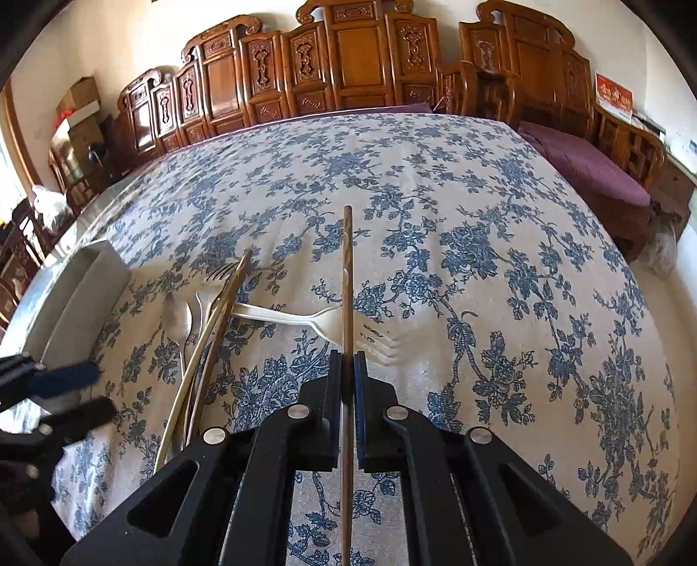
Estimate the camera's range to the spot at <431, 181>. ~271 mm
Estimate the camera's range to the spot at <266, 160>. ~380 mm
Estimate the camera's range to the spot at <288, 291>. ~193 mm
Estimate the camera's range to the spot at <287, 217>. ~258 mm
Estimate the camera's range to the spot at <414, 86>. ~869 mm
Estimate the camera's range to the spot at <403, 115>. ~472 mm
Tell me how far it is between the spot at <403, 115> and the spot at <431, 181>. ~327 mm
